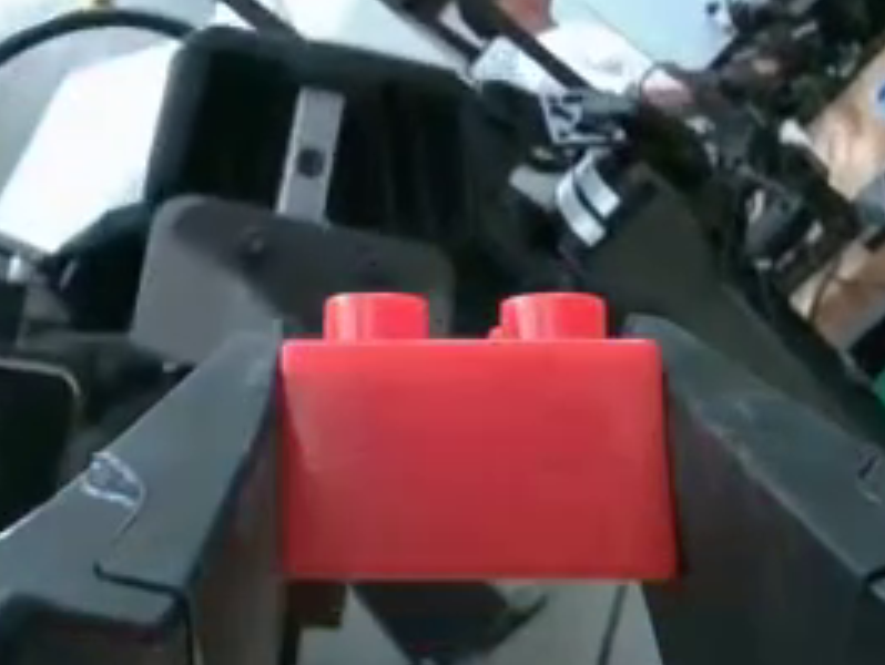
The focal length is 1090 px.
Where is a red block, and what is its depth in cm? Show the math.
Pixel: (474, 453)
Edge pixels: (477, 339), (480, 578)
Apparent size = √((480 - 477)² + (578 - 339)²) = 239 px
Actual size ≈ 2.0 cm
Distance from the camera = focal length × actual size / apparent size = 1090 × 2.0 / 239 = 9.1 cm
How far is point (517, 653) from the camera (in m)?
4.213
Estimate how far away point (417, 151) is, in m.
0.232
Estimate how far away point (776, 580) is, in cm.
7.1
